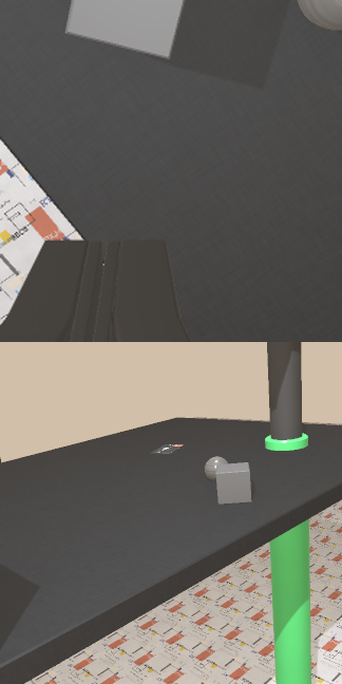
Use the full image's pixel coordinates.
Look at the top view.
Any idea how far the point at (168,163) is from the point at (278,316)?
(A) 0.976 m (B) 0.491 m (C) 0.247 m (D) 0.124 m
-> D
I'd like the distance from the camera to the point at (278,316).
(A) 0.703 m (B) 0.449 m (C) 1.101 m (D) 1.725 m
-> B
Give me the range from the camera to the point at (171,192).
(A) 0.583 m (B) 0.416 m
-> B
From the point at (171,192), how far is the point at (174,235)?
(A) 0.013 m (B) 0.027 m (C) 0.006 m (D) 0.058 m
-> B
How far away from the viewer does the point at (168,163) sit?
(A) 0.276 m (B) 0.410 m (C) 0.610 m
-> B
